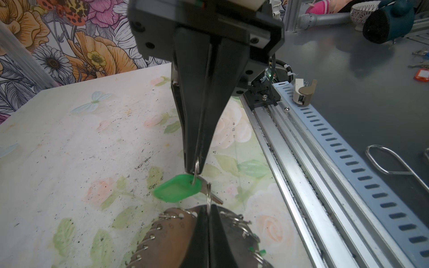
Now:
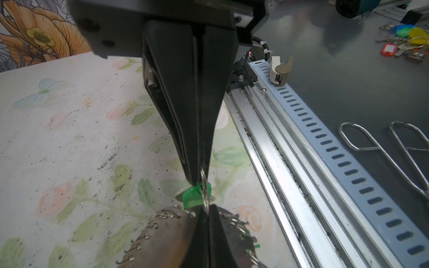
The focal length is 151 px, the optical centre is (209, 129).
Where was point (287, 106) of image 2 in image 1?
[310, 126]
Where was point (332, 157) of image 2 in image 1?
[358, 178]
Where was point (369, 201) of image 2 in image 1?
[400, 227]
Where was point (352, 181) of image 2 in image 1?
[381, 205]
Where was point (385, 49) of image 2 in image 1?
[419, 75]
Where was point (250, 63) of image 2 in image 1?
[273, 84]
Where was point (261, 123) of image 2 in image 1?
[283, 140]
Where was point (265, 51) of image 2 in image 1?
[288, 73]
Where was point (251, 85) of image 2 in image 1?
[275, 104]
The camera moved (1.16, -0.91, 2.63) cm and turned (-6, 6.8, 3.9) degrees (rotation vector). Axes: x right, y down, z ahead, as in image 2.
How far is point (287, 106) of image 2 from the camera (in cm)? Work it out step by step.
Match in image 1: (310, 126)
Lens distortion: small
Without the rotation = (310, 126) rotated by (6, -6.8, -3.9) degrees = (286, 105)
Disparity in x = 286 − 287 = -1 px, too small to triangulate
Depth by eye ≈ 26.6 cm
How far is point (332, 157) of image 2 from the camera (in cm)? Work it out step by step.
Match in image 1: (358, 178)
Lens distortion: small
Without the rotation = (358, 178) rotated by (6, -6.8, -3.9) degrees = (325, 149)
Disparity in y = 149 − 157 = -8 px, too small to triangulate
Depth by eye ≈ 20.6 cm
